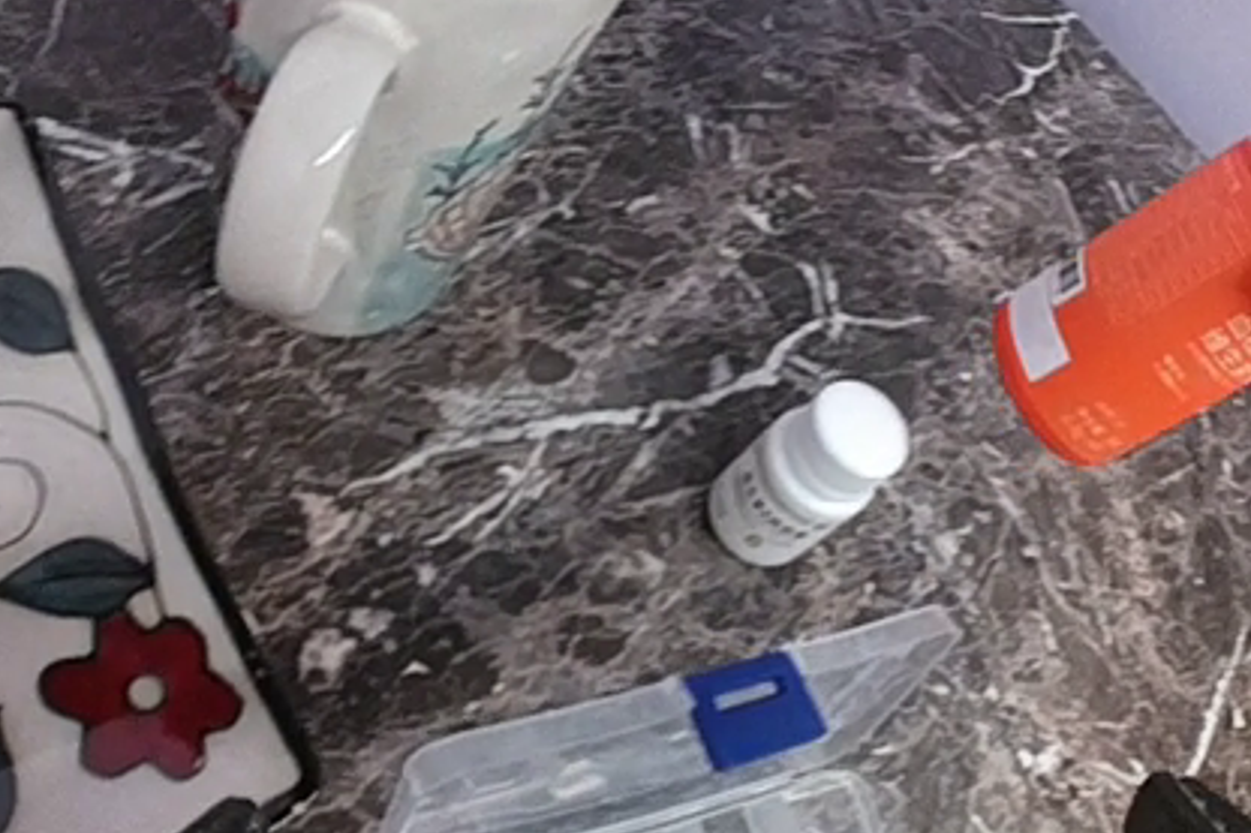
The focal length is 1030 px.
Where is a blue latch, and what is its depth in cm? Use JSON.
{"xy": [753, 714], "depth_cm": 18.1}
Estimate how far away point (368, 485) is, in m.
0.257
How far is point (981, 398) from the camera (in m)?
0.383
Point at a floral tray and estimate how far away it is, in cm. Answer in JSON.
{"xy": [10, 678], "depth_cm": 18.0}
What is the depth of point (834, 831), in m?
0.257
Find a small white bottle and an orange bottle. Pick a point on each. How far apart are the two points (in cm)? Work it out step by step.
Small white bottle: at (819, 461), depth ≈ 25.8 cm
Orange bottle: at (1153, 323), depth ≈ 22.9 cm
Offset across the image ≈ 8.5 cm
Depth offset = 25.8 − 22.9 = 2.9 cm
Straight-line distance = √(offset across the image² + depth offset²) = √(8.5² + 2.9²) = 9.0 cm
